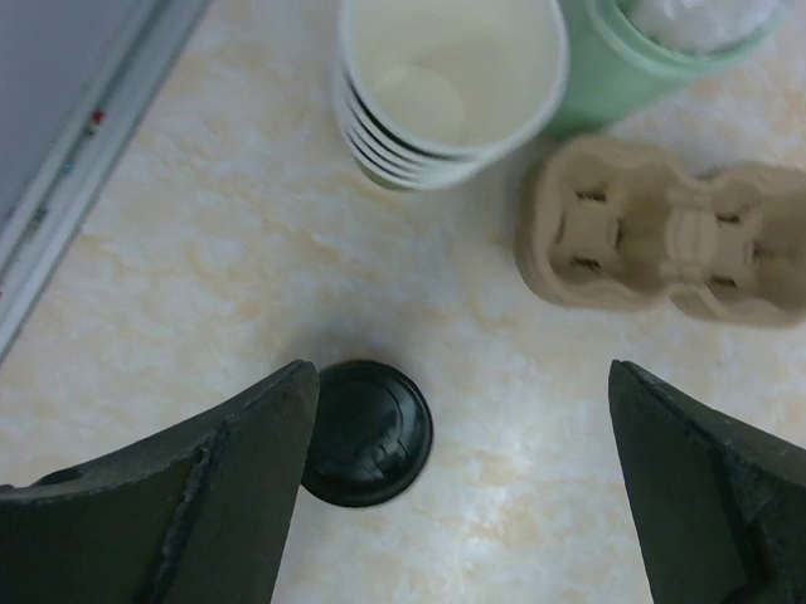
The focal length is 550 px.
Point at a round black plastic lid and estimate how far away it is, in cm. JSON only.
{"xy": [372, 437], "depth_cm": 35.3}
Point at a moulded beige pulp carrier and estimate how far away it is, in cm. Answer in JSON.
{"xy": [642, 233], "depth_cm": 36.2}
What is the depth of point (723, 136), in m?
0.434
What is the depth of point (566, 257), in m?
0.368
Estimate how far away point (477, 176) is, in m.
0.393
